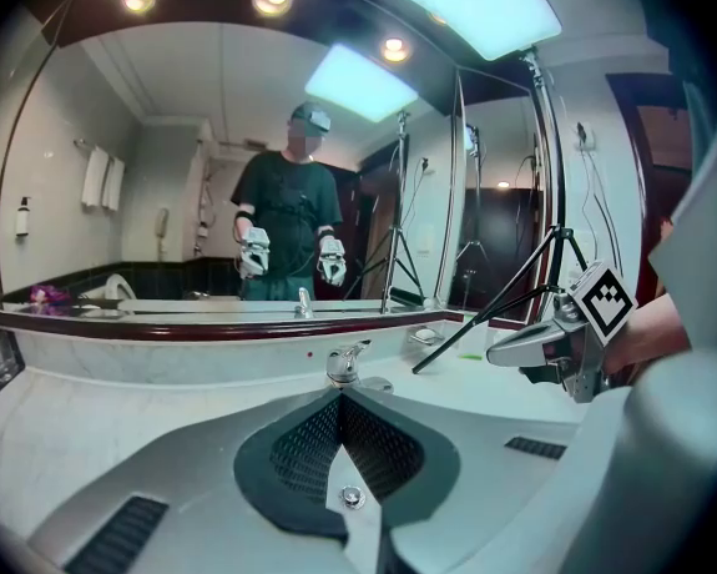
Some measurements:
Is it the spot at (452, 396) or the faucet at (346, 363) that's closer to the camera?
Of the spot at (452, 396) and the faucet at (346, 363), the lower depth value goes to the faucet at (346, 363).
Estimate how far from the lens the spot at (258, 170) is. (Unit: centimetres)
The distance from the camera to the spot at (258, 170) is 71.7cm.
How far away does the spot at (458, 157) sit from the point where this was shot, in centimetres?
Relative to the camera, the spot at (458, 157) sits at a depth of 86.1cm.
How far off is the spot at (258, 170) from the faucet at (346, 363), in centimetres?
distance from the faucet at (346, 363) to the spot at (258, 170) is roughly 90.1cm
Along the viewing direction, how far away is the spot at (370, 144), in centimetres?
The depth at the spot at (370, 144) is 158.0cm.
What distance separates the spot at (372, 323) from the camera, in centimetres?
The distance from the camera to the spot at (372, 323) is 45.1cm.
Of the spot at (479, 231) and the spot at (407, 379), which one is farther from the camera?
Of the spot at (407, 379) and the spot at (479, 231), the camera is farther from the spot at (479, 231).
